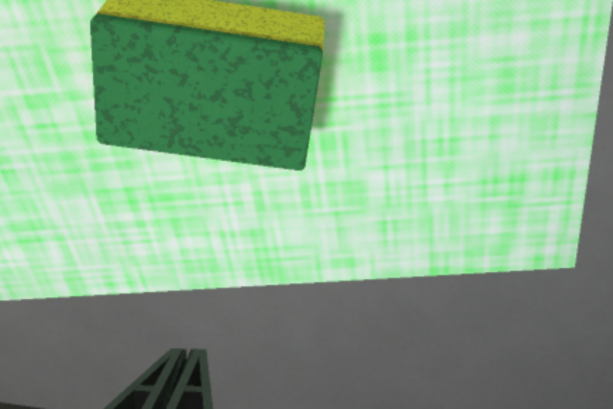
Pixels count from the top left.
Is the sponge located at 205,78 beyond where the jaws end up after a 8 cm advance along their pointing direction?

Yes.

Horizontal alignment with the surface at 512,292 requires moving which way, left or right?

Right.

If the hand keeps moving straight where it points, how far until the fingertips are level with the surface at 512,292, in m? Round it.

About 0.25 m.

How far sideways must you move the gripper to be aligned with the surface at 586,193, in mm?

Right: 167 mm.

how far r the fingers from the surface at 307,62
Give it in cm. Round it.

About 17 cm.

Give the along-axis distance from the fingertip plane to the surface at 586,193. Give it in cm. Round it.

About 22 cm.

